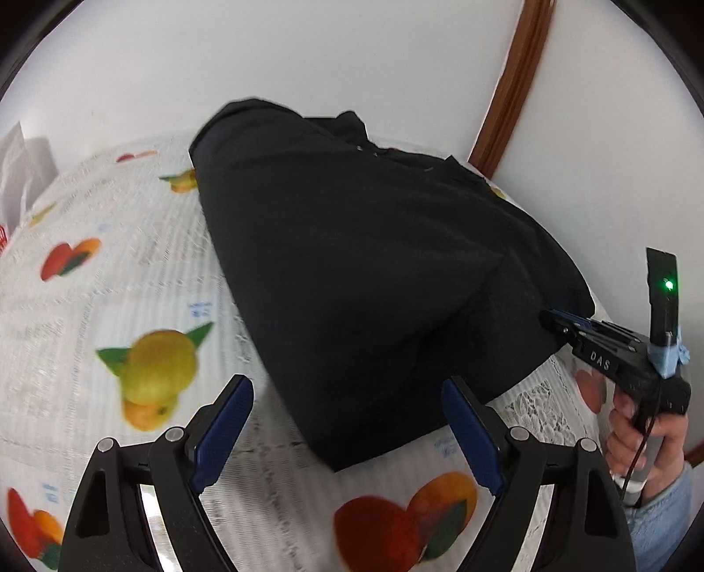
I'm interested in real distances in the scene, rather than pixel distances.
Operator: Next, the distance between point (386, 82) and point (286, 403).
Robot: The segment joining point (386, 82) and point (286, 403) has a length of 21.6 inches.
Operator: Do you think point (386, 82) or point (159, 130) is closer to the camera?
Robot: Depth-wise, of point (386, 82) and point (159, 130), the nearer is point (159, 130).
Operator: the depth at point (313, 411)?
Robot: Measured from the camera, point (313, 411) is 4.6 inches away.
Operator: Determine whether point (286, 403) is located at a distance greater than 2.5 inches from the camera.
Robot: yep
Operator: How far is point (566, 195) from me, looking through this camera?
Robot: The z-distance from the camera to point (566, 195) is 15.6 inches.
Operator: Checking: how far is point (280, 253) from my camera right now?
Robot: The distance between the lens and point (280, 253) is 5.6 inches.
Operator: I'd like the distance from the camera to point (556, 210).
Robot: Measured from the camera, point (556, 210) is 17.0 inches away.
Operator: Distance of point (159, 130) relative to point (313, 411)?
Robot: Point (313, 411) and point (159, 130) sit about 20.7 inches from each other.
